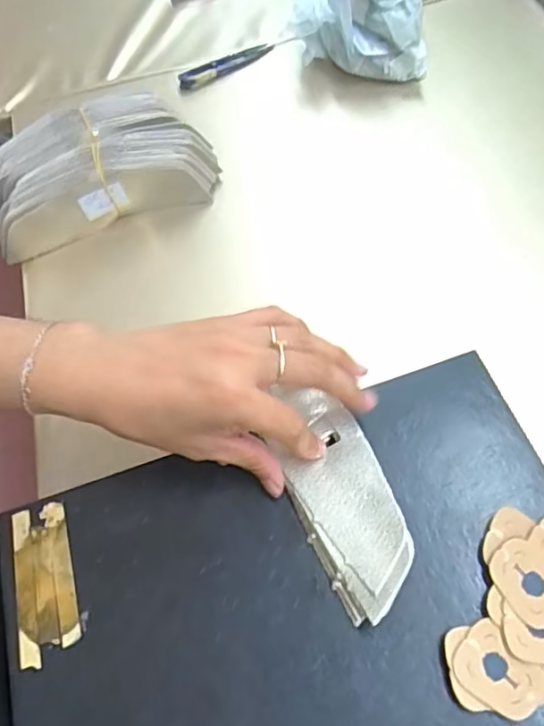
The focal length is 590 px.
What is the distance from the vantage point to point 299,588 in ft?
1.031

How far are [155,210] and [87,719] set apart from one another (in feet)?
1.138

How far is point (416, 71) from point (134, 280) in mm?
312

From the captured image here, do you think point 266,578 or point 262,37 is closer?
point 266,578

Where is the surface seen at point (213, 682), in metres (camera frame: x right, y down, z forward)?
(-0.029, 0.156, 0.295)

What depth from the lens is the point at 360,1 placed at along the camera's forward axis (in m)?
0.482

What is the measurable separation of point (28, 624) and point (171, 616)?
3.00 inches

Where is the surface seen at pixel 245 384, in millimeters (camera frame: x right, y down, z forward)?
(-13, 10, 283)

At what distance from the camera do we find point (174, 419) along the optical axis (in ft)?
0.943

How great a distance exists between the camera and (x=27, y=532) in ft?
1.113

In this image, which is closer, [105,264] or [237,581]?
[237,581]

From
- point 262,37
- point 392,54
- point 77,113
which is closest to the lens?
point 77,113

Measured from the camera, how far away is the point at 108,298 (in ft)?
1.578

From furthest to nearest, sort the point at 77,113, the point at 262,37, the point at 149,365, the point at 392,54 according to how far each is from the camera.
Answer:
the point at 262,37 > the point at 392,54 > the point at 77,113 > the point at 149,365

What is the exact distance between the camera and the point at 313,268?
1.621 feet

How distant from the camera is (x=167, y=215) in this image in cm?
47.3

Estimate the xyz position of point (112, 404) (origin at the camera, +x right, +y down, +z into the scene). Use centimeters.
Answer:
(-8.0, 2.0, 29.3)

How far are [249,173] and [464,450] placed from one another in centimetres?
29.8

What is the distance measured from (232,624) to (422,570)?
0.102 metres

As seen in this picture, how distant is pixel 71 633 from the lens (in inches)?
12.32

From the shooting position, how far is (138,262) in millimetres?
474

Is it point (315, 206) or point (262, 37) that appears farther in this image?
point (262, 37)

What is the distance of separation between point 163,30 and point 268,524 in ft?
1.728
